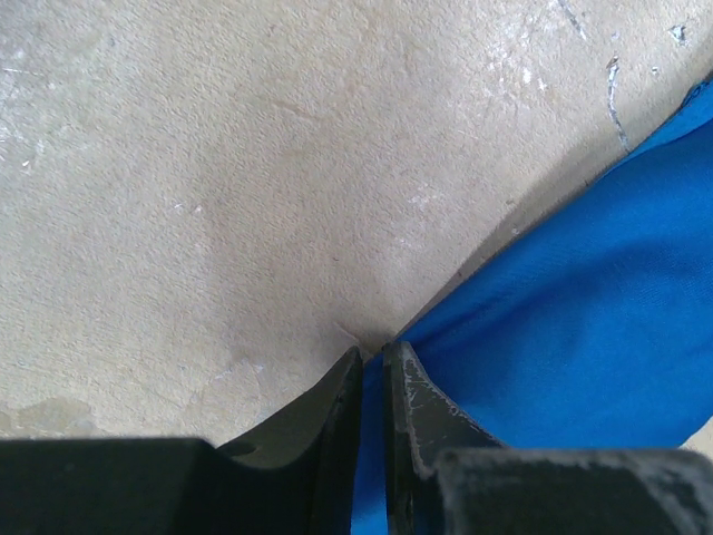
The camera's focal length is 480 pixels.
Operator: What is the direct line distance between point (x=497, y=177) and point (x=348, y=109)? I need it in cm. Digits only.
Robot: 4.5
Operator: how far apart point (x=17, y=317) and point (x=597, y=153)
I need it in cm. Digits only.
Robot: 16.0
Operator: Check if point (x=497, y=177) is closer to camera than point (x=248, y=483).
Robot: No
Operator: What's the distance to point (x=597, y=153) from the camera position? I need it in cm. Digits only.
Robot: 13.1
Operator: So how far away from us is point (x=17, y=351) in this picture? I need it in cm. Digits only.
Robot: 13.2
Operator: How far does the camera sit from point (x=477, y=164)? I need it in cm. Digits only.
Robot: 12.7
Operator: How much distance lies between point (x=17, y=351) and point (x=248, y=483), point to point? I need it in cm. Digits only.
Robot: 11.6
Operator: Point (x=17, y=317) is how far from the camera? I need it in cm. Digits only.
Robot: 12.8
